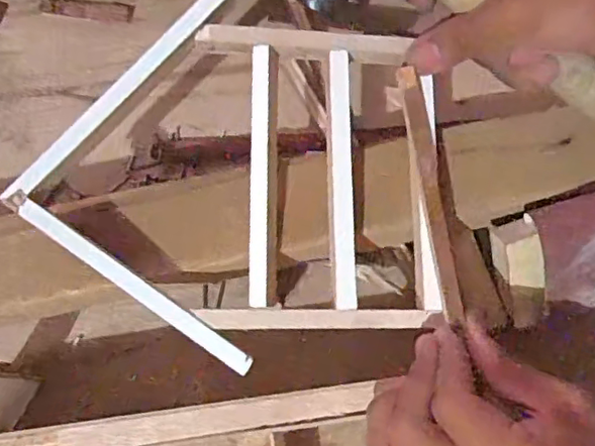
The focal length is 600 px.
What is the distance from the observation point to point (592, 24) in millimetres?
299

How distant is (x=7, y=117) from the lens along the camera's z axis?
16.06 inches

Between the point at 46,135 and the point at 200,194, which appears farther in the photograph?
the point at 46,135

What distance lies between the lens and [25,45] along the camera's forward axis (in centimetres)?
42.2

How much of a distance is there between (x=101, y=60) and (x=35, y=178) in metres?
0.155

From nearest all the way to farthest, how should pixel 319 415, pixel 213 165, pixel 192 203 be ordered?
pixel 319 415 → pixel 192 203 → pixel 213 165

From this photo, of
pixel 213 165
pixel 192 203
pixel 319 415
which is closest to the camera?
pixel 319 415

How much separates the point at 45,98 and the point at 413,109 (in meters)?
0.252

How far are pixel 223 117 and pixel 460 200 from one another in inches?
6.68

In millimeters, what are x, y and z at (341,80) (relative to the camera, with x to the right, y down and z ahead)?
(24, -76, 322)

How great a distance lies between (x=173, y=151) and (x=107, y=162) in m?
0.043

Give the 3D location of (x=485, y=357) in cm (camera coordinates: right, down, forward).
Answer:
(8.7, 6.2, 27.7)

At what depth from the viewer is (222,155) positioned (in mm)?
403

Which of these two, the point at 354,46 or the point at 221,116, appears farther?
the point at 221,116

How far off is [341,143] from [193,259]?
9.8cm

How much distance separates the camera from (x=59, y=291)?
0.304 metres

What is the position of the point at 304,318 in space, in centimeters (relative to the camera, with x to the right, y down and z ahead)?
(0.4, 4.7, 29.7)

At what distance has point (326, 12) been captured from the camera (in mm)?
335

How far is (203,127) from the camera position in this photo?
16.09 inches

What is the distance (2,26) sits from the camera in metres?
0.424

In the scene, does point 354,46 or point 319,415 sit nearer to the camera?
point 319,415

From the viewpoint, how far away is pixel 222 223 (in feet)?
1.042

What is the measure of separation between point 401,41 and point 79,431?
10.16 inches
